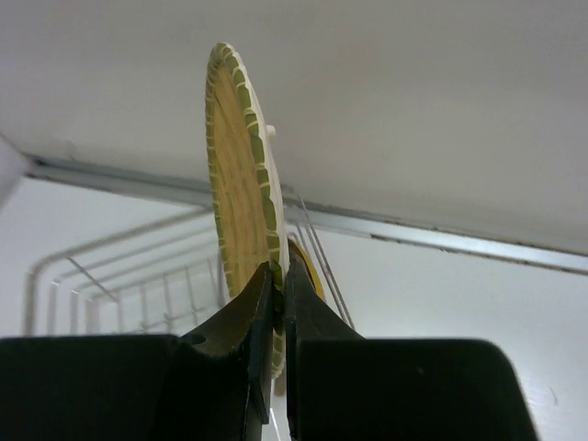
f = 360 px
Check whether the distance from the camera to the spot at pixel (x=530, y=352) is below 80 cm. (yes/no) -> yes
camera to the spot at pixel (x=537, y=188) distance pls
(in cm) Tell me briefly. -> Approximately 40.1 cm.
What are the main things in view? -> A patterned-rim plate, a white wire rack and black gripper fingers
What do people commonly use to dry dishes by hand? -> A tea towel
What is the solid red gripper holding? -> The gripper is black, not red, and it is holding a plate with a patterned rim.
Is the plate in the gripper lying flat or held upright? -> Held upright
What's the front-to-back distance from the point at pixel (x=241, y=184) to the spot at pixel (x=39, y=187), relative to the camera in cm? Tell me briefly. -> by 40.0 cm
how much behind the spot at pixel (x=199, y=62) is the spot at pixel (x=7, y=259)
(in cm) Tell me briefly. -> Something like 14.4 cm.
